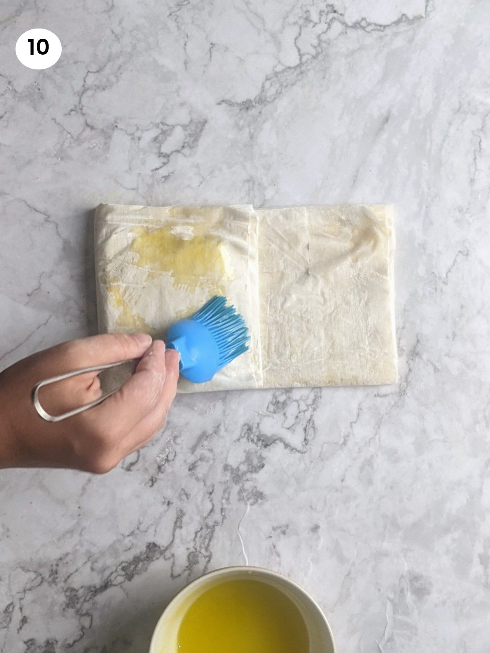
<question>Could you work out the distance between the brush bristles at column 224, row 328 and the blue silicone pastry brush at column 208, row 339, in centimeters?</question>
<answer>The distance is about 1.7 centimeters.</answer>
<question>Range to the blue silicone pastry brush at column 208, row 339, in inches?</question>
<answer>Approximately 21.7 inches.</answer>
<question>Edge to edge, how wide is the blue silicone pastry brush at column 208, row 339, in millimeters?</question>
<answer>About 41 millimeters.</answer>
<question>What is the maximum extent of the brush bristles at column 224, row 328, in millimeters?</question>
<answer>Approximately 43 millimeters.</answer>
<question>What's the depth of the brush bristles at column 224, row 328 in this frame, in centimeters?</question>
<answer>Depth: 56.2 centimeters.</answer>
